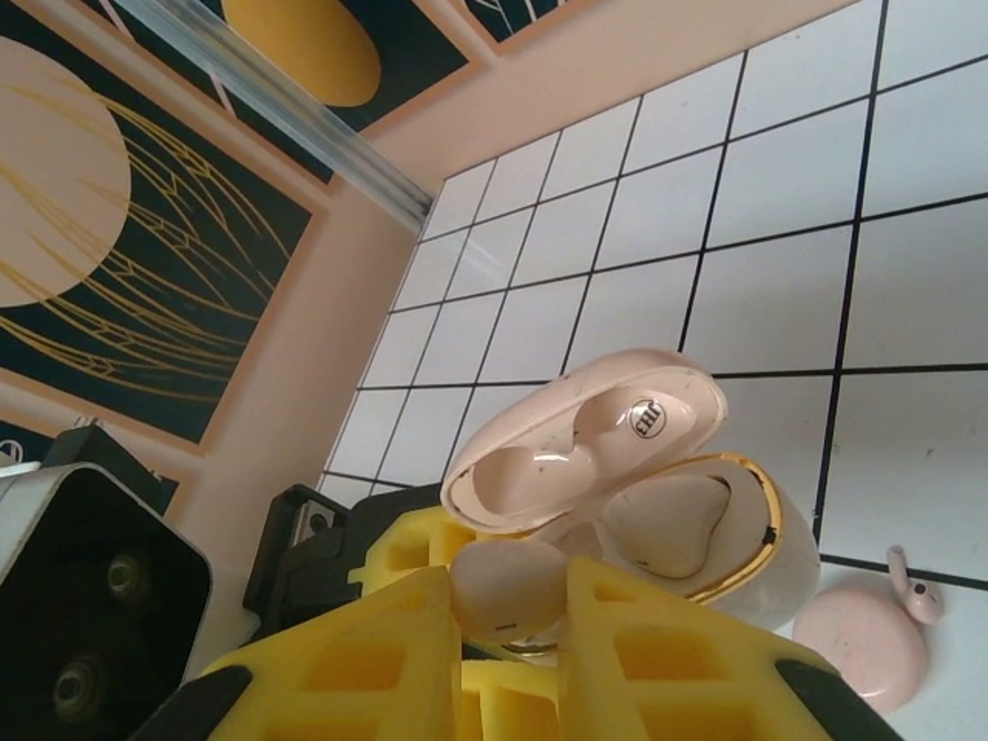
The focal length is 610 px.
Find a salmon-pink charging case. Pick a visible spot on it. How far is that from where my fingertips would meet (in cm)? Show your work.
Where the fingertips would meet: pixel (507, 601), depth ≈ 9.3 cm
Salmon-pink charging case: pixel (622, 420), depth ≈ 10.3 cm
Ahead = object depth - fingertip depth = 10.3 - 9.3 = 1.0 cm
Right of the fingertips ≈ 2.0 cm
Down from the fingertips ≈ -2.7 cm
Straight-line distance = √(ahead² + right² + down²) = √(1.0² + 2.0² + (-2.7)²) = 3.5 cm
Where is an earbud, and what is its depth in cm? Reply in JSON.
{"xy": [917, 595], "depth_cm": 25.5}
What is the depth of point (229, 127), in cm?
69.0
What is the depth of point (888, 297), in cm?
32.6
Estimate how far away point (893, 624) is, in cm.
25.6
